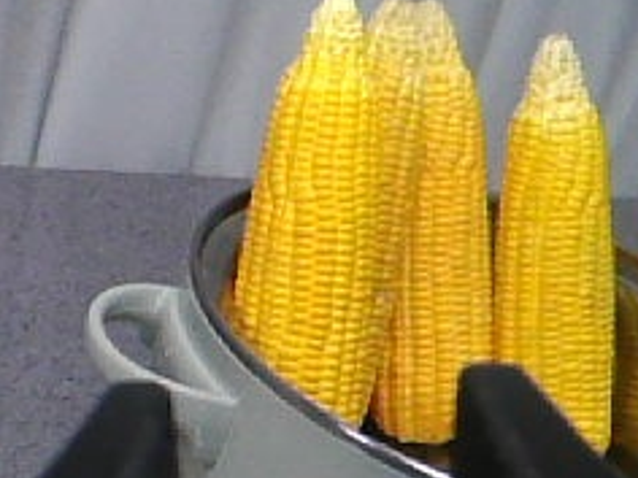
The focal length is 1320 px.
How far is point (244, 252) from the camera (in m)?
0.480
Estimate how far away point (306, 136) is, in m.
0.467
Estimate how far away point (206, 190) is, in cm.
87.4
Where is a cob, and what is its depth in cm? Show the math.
Location: (552, 211)
Edges: (496, 243), (612, 243)
Apparent size = 612 - 496 = 116 px
Actual size ≈ 4.7 cm
Depth = focal length · actual size / apparent size = 1320 · 4.7 / 116 = 53.5 cm
